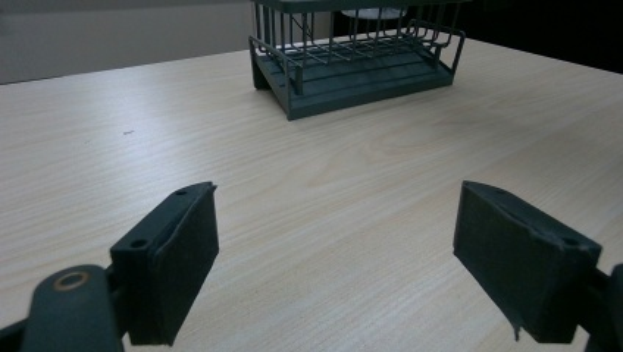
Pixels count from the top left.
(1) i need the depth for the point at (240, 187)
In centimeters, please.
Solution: 22.8 cm or so.
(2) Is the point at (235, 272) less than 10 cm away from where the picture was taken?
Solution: no
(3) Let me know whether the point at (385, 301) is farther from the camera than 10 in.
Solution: no
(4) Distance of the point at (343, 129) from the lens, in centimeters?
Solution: About 30.8 cm from the camera.
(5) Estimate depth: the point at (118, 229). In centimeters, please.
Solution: It's roughly 19.0 cm from the lens.
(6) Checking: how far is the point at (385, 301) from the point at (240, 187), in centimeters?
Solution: It comes to 12.5 cm.
